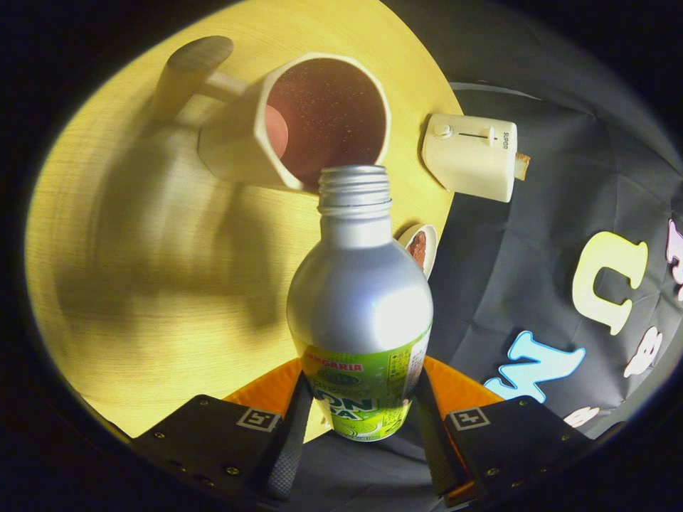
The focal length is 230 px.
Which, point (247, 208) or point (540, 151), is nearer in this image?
point (247, 208)

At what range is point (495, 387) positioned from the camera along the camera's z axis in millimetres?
496

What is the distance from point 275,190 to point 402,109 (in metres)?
0.287

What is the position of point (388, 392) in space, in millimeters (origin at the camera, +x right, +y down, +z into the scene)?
(20, 73, 90)

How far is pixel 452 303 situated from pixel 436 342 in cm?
15.3

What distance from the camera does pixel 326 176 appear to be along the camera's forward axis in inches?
3.18

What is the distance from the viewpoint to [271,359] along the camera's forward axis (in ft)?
0.973

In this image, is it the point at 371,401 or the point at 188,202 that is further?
the point at 188,202

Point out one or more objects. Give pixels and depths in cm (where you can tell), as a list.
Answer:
- cream cup (291, 128)
- black booth cloth (543, 235): 48.6 cm
- round pale wooden table (138, 249)
- silver aluminium bottle (358, 299): 7.7 cm
- small round coaster (427, 243): 48.0 cm

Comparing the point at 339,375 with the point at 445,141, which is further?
the point at 445,141

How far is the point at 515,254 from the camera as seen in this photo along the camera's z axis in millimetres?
536

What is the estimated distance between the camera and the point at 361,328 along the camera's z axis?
0.076m

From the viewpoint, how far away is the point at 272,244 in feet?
0.819

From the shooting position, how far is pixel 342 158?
138 millimetres

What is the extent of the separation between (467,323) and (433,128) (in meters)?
0.600

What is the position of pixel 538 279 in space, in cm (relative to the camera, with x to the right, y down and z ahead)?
(55.8, 6.9, 48.4)

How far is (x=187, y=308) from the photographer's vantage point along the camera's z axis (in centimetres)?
19.6
